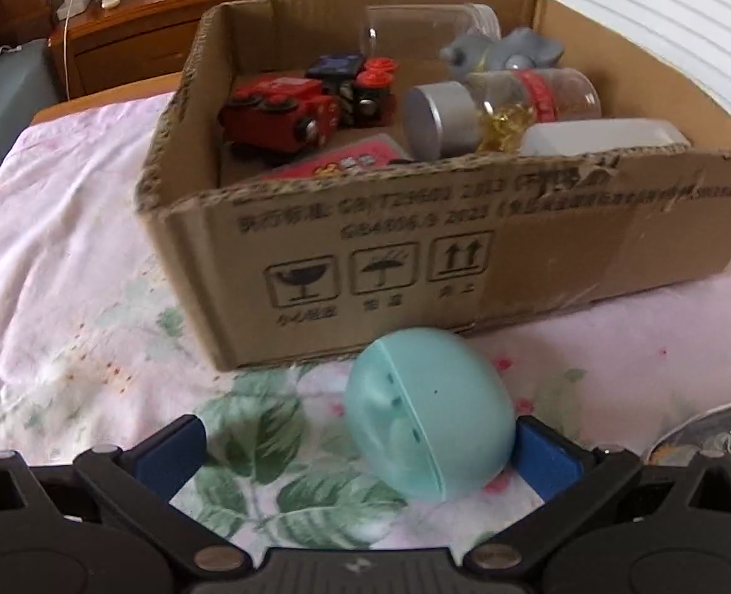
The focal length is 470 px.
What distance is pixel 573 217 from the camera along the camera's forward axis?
138 mm

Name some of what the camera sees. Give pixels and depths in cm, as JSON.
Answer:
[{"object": "cardboard box", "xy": [489, 237], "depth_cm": 13.7}, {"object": "white container", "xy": [603, 136], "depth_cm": 17.5}, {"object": "nightstand", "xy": [149, 27], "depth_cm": 81.9}, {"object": "grey toy", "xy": [501, 52], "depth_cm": 23.4}, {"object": "red toy vehicle", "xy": [277, 114], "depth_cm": 19.4}, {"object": "mint-green egg-shaped case", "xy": [429, 411], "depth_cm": 13.1}]

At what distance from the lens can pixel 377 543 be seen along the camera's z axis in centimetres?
12.7

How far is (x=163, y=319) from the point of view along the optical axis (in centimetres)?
17.8

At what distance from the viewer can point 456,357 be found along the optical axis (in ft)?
0.47

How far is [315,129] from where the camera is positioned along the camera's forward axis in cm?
20.2

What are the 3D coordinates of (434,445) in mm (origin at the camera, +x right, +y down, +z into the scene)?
(19, 41, 126)

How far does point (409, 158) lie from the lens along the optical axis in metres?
0.21

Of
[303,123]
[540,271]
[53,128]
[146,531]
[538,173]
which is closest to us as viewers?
[146,531]

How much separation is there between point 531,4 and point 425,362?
0.32 meters

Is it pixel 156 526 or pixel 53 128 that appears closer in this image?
pixel 156 526

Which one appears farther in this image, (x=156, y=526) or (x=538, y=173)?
(x=538, y=173)

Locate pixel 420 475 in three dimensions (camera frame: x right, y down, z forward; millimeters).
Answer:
(16, 51, 127)

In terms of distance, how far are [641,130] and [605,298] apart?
0.08 m

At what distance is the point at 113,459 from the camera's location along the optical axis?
0.291 ft

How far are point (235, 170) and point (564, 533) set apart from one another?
20.3 centimetres

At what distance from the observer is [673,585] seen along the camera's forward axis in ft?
0.14

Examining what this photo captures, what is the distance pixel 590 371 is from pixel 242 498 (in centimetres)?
13.4
